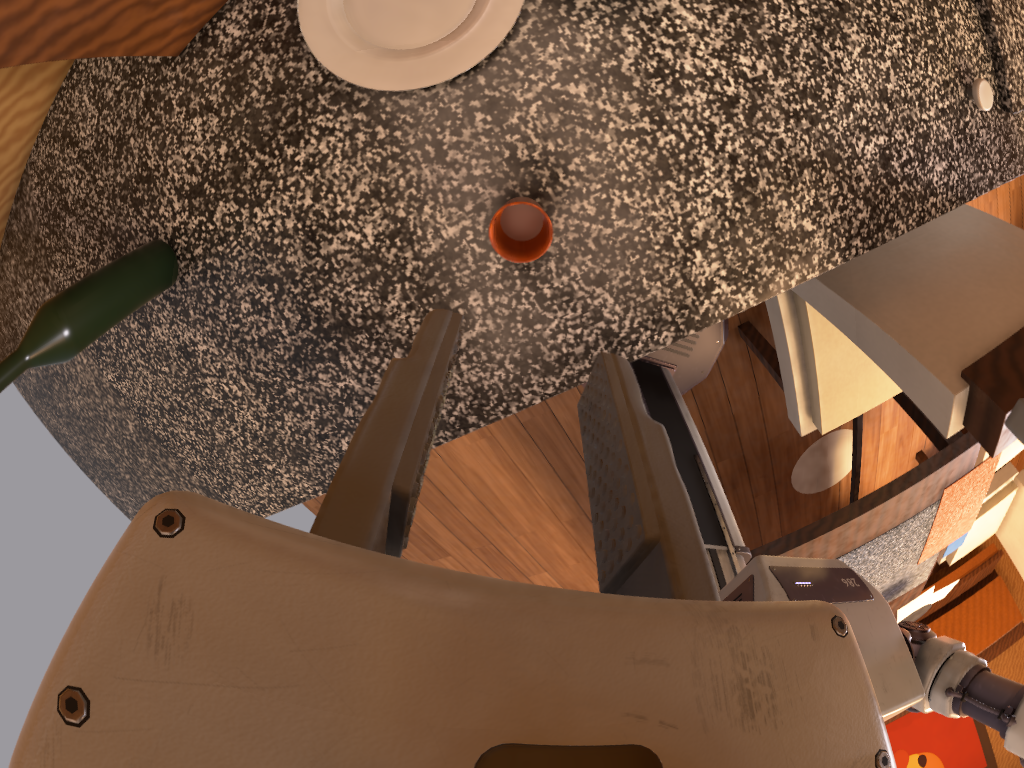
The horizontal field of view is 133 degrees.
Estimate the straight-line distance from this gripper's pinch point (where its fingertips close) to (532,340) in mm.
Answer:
349

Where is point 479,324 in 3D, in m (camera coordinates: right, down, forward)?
(-0.036, -0.066, 0.484)

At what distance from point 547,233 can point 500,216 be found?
0.06 m

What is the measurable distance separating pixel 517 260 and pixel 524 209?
6.3 cm

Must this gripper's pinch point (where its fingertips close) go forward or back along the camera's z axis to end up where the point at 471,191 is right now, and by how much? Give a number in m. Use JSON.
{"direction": "forward", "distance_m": 0.257}

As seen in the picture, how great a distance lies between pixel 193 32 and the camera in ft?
0.91

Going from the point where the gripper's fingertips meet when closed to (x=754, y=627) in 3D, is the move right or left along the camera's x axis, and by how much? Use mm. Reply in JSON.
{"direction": "right", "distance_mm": 29}

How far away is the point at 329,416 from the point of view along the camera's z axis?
0.57 metres

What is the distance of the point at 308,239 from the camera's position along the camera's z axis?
43.1 cm

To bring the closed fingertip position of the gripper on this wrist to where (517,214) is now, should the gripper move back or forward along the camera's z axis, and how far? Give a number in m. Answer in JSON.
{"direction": "forward", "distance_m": 0.261}

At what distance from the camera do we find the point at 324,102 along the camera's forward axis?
0.35 meters

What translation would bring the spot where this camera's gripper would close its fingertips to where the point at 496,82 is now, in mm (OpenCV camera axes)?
(-19, -267, 197)

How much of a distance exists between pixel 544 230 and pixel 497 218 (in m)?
0.05

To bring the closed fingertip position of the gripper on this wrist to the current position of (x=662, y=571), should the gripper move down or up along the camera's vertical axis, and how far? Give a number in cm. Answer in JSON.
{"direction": "down", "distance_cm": 4.7}

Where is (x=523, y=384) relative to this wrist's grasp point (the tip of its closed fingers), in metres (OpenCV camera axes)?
(0.010, 0.013, 0.380)

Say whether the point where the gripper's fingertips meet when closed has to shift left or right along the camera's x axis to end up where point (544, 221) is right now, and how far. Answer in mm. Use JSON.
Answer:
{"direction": "right", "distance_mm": 27}

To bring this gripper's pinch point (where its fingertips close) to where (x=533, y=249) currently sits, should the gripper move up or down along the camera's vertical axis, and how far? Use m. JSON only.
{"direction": "up", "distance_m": 0.112}

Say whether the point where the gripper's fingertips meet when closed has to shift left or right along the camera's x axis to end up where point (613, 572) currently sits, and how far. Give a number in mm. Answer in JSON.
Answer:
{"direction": "right", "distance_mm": 17}

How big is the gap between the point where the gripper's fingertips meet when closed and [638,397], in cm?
4.6

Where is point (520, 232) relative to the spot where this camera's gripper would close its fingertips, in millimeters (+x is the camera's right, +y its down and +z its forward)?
(4, -136, 271)
